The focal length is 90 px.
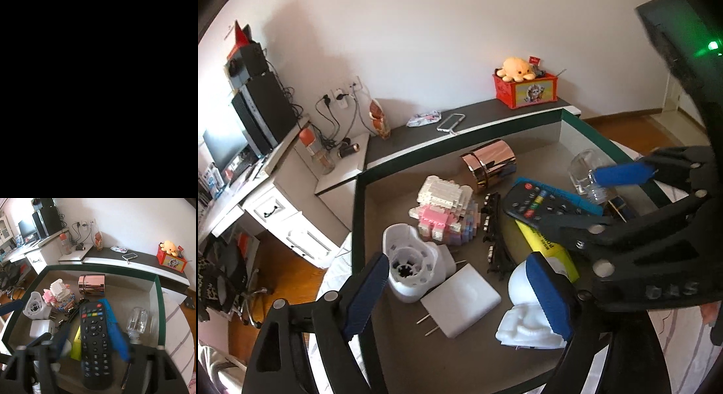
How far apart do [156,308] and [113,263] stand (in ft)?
2.38

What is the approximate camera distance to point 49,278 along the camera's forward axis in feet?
0.76

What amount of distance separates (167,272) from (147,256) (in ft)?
0.96

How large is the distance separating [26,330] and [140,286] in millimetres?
278

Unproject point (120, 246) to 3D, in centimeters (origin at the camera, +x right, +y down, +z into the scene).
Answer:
(27.0, -58.4, 96.3)

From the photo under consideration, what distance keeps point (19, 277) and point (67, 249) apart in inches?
44.17

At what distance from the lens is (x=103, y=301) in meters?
0.18

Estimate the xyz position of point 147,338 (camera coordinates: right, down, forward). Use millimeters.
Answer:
(90, 73, 135)

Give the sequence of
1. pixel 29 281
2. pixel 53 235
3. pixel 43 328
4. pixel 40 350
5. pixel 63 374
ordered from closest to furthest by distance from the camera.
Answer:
pixel 40 350
pixel 63 374
pixel 43 328
pixel 53 235
pixel 29 281

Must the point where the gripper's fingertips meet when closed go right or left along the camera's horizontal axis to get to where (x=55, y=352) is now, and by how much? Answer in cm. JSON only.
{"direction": "left", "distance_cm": 2.3}

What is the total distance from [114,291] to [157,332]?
12.6 cm

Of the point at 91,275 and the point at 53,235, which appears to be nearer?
the point at 91,275

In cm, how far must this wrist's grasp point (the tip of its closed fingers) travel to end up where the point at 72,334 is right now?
5.3

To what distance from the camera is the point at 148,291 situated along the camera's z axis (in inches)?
7.59

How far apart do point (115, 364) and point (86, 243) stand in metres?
1.21

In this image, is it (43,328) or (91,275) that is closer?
(43,328)

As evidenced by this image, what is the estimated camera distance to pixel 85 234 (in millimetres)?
940

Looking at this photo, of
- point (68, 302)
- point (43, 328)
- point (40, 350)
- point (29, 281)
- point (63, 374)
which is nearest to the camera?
point (40, 350)

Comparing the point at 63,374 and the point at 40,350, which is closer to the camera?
the point at 40,350

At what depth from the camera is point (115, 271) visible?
0.18m

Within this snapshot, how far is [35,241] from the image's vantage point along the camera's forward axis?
28.93 inches

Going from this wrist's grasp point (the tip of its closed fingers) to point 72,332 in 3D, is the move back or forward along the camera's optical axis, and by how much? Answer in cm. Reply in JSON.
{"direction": "forward", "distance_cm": 3.1}

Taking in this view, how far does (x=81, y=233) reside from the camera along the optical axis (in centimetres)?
94.0

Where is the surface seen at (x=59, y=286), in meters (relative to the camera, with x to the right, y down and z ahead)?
(-0.070, -0.018, 0.162)

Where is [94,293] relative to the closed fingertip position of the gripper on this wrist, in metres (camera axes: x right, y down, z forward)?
(0.003, -0.049, 0.057)

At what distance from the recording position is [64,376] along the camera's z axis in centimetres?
10.5

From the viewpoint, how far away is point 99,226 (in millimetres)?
824
